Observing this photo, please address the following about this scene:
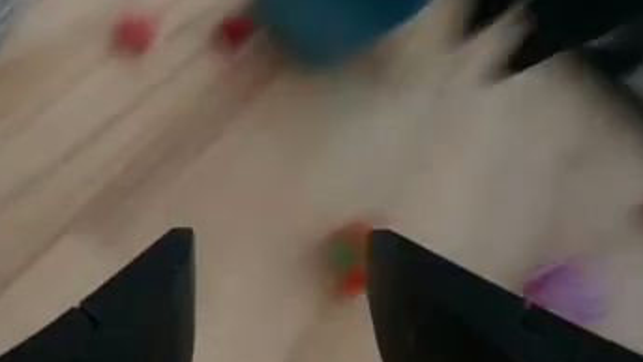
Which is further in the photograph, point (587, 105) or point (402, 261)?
point (587, 105)

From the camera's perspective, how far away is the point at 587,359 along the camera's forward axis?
67 millimetres

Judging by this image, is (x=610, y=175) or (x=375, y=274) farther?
(x=610, y=175)

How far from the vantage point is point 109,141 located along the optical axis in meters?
0.342

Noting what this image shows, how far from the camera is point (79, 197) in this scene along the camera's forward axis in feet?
1.034

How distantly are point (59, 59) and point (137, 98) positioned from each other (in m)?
0.053

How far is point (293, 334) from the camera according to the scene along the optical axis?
352mm

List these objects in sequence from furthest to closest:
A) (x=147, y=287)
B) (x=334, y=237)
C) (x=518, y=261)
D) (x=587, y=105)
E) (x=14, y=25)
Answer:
(x=587, y=105), (x=518, y=261), (x=334, y=237), (x=14, y=25), (x=147, y=287)

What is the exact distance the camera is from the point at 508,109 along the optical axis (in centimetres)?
60.0

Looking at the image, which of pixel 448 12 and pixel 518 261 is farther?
pixel 448 12

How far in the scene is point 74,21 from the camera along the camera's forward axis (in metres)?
0.367

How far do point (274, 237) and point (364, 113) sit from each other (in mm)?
149

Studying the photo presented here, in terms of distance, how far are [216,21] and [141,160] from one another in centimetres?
14.3

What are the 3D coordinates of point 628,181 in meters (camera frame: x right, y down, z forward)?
(0.302, -0.001, 0.658)

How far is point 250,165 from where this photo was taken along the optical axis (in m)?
0.393

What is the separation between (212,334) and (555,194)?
1.206 ft

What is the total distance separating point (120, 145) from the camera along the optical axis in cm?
34.5

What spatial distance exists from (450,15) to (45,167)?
0.450 metres

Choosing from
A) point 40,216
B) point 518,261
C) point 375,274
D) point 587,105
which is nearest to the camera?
point 375,274

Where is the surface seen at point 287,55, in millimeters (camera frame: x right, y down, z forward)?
(-27, -96, 462)

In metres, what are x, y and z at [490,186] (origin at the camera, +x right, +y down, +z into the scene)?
(0.135, 0.004, 0.523)

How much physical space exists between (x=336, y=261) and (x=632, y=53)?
0.501 m

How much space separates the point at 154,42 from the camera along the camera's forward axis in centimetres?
39.5
